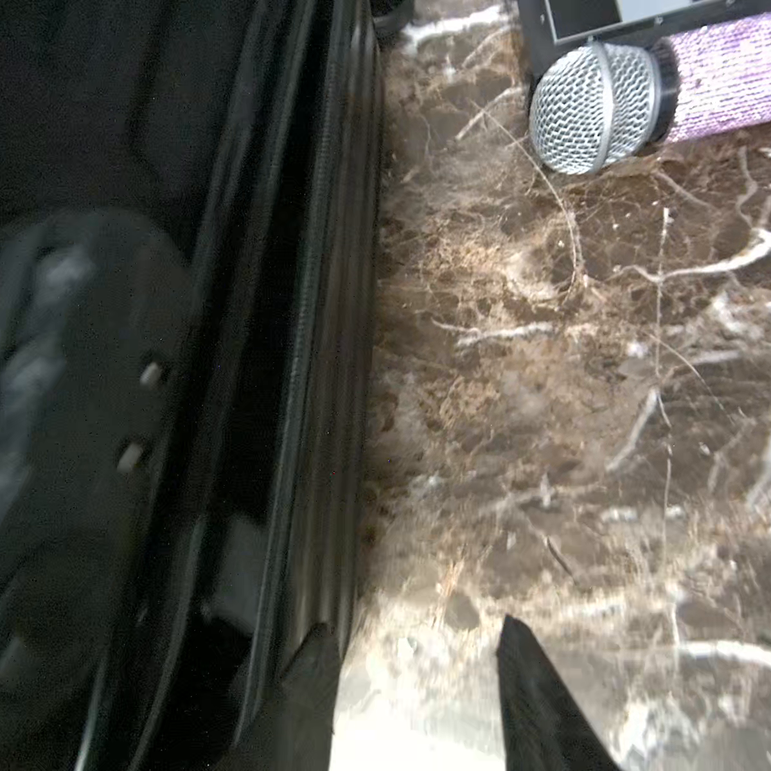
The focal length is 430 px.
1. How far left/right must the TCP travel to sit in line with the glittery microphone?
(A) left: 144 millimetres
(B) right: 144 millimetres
(B) right: 144 millimetres
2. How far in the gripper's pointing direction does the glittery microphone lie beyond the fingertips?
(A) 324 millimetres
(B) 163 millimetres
(B) 163 millimetres
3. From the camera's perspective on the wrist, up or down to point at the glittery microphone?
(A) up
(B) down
(A) up
